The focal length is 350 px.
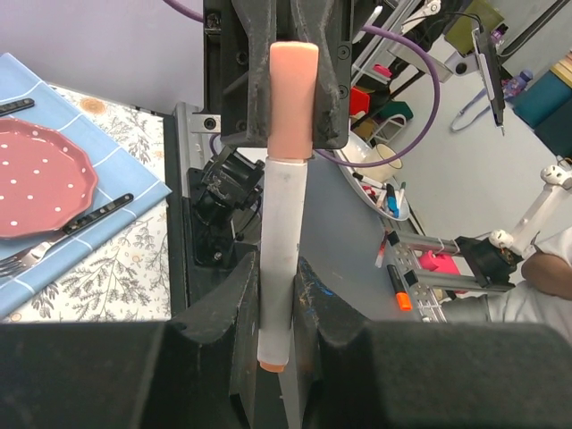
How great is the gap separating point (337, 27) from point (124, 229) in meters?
0.436

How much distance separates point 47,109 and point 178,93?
244 millimetres

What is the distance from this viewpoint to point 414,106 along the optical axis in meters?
2.636

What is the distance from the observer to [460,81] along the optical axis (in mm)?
2342

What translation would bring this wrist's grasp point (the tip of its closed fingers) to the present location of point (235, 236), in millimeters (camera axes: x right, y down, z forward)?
(-73, 14, 448)

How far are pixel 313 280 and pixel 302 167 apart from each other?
3.5cm

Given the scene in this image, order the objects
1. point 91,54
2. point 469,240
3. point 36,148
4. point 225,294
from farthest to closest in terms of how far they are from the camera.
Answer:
point 469,240 > point 91,54 > point 36,148 > point 225,294

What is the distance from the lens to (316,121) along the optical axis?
0.100 m

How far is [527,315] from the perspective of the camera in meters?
0.945

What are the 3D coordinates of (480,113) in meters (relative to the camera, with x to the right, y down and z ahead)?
(1.264, -0.657, 2.176)

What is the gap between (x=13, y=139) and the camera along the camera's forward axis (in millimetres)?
484

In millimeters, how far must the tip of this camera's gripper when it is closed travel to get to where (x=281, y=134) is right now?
65

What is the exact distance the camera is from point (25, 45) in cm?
57.4

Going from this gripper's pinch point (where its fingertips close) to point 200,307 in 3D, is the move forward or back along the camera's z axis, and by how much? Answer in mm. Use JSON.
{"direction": "back", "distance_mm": 63}

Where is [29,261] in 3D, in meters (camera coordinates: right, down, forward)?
(-0.293, 0.051, 0.406)

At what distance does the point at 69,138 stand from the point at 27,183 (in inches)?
4.54

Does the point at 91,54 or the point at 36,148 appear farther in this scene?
the point at 91,54

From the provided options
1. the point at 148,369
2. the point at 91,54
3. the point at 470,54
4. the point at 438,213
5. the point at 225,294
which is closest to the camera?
the point at 148,369

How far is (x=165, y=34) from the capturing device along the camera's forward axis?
2.016 feet

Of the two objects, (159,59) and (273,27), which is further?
(159,59)

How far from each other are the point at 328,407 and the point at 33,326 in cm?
4.3

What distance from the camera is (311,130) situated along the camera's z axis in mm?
101

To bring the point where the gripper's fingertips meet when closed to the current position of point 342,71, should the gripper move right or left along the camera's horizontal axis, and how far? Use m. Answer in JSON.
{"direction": "right", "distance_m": 0.032}

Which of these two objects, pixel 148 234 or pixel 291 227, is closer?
pixel 291 227

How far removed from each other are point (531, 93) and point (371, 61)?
180.6cm

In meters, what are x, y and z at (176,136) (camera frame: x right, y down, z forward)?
(-0.201, -0.160, 0.686)

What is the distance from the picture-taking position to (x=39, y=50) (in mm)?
585
